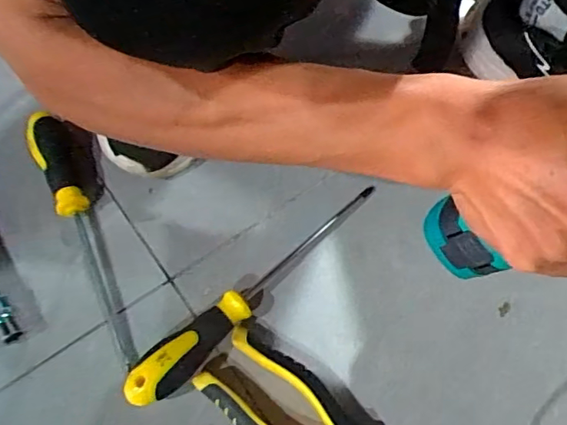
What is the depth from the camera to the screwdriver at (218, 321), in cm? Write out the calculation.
Edges: (126, 401), (375, 188)
Real span across the line of sight ≈ 25.5 cm
Span in the image = √((375 − 126)² + (401 − 188)²) = 328 px
Focal length ≈ 540 px
Distance = focal length × real span / span in the image = 540 × 25.5 / 328 = 42.0 cm
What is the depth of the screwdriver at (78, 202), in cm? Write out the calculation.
Edges: (30, 114), (137, 360)
Real span across the line of sight ≈ 22.1 cm
Span in the image = √((137 − 30)² + (360 − 114)²) = 268 px
Distance = focal length × real span / span in the image = 540 × 22.1 / 268 = 44.5 cm
